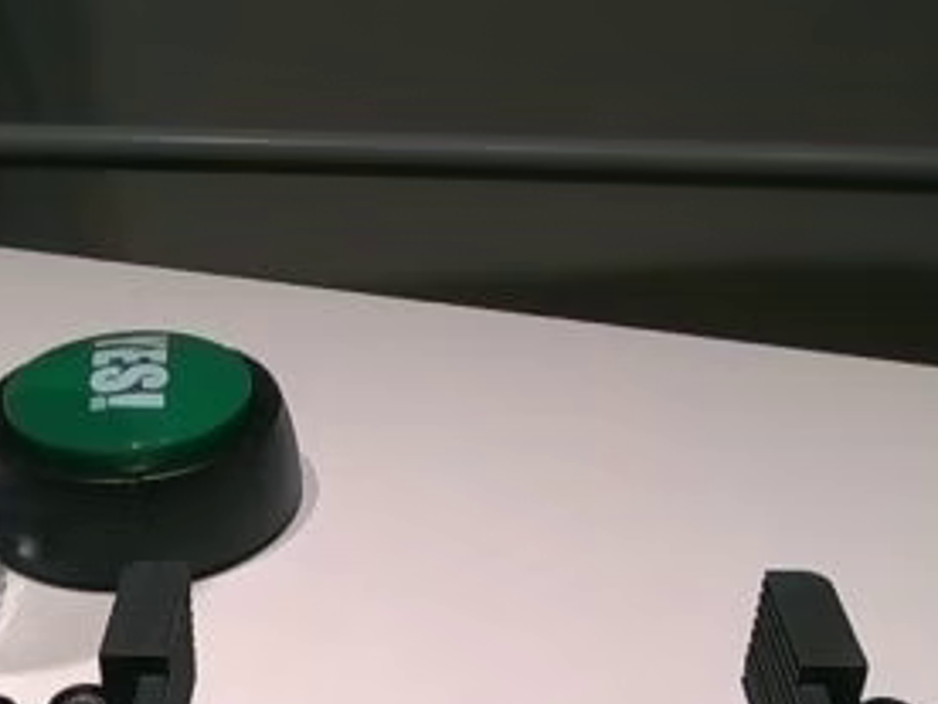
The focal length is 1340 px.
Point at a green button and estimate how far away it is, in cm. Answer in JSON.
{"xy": [130, 406], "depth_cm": 34.2}
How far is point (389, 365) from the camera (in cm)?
43.7
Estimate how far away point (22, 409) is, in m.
0.343
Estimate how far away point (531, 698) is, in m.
0.300
